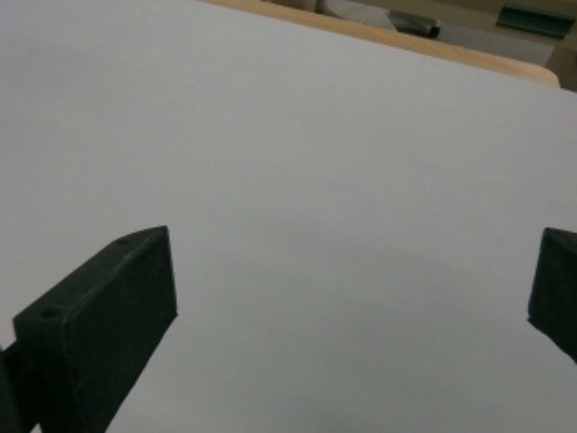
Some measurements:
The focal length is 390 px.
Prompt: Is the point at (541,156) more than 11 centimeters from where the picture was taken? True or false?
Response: true

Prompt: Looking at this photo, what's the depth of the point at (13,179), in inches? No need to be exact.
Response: around 9 inches

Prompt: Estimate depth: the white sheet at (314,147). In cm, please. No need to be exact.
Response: around 25 centimeters

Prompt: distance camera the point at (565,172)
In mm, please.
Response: around 249 millimeters

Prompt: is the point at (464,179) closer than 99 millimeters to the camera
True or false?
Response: false

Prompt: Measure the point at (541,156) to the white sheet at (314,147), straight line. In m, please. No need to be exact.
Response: around 0.16 meters

